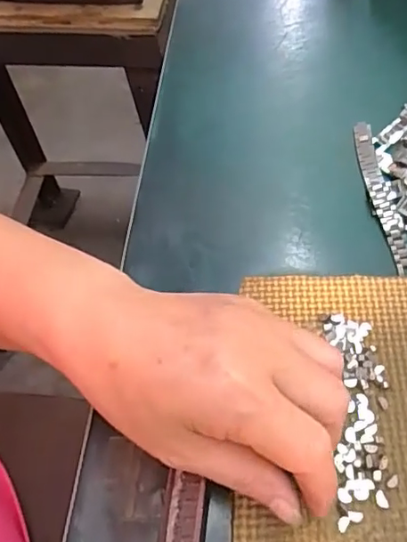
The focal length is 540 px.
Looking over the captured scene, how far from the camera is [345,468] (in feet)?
0.877

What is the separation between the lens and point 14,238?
0.981 ft

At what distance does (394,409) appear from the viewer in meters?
0.279

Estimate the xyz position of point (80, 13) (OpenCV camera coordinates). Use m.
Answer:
(-0.116, -0.244, 0.485)

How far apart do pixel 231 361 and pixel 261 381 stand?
0.047ft

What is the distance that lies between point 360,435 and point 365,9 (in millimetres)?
375

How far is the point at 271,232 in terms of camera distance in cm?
34.6

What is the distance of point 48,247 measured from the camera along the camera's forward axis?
29.7cm

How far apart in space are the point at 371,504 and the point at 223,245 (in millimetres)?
162

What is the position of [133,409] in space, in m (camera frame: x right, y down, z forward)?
(-0.028, 0.055, 0.237)

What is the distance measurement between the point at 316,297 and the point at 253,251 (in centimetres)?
5.2

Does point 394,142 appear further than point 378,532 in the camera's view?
Yes

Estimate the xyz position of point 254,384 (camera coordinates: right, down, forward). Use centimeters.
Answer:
(2.1, 4.3, 22.2)

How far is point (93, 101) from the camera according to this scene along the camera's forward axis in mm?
1582

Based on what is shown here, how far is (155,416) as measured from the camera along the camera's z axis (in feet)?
0.758

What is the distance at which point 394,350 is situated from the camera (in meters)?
0.295

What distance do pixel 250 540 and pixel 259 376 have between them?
0.275 feet

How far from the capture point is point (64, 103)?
159.6 cm
